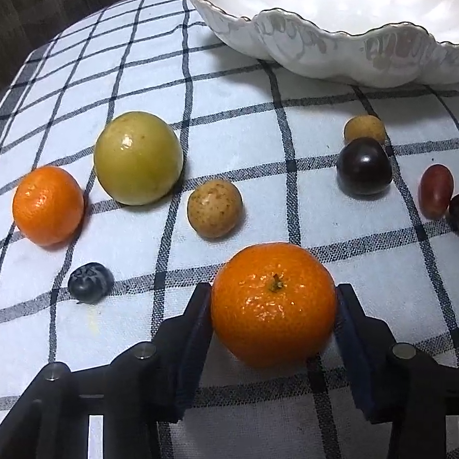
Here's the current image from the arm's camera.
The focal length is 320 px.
If this photo were mirrored by mistake, on which side of the green round fruit at x=138, y=154 would the large orange mandarin at x=272, y=296 appear, right or left? left
Horizontally speaking, is the green round fruit at x=138, y=154 between the large orange mandarin at x=272, y=296 and the left edge of the image? yes
